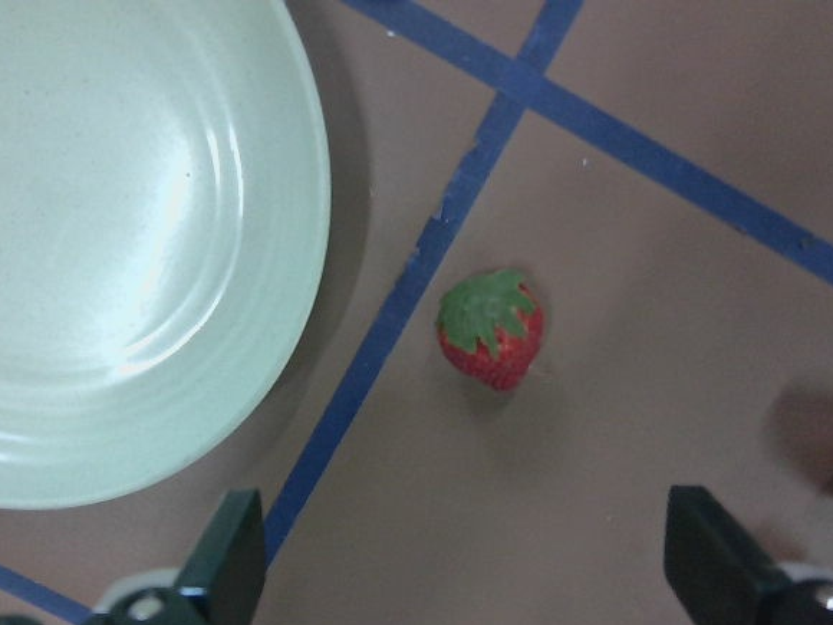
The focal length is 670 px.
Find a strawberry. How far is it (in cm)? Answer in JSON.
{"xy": [490, 319], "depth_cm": 18.6}
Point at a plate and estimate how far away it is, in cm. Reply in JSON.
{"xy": [135, 171], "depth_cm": 20.2}
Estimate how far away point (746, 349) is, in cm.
21.3
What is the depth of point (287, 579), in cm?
24.0
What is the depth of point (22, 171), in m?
0.203
